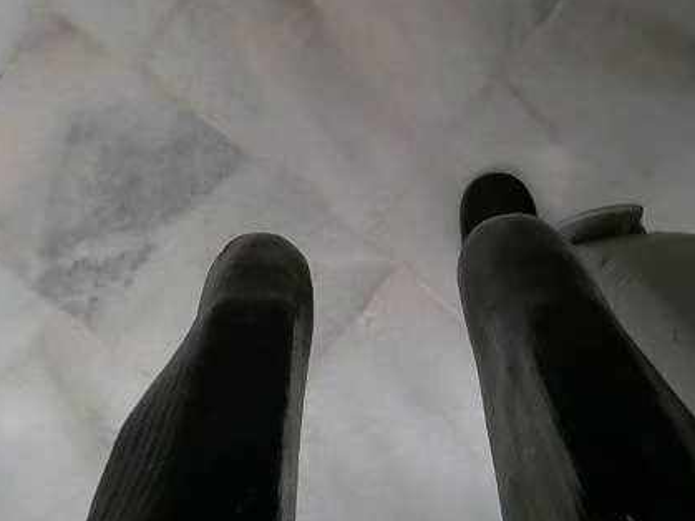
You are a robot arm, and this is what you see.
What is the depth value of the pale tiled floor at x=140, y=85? Roughly 0.638 m from the viewpoint.
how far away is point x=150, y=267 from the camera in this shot 0.666 m from the camera.
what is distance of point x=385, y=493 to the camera 0.670 m from the camera.
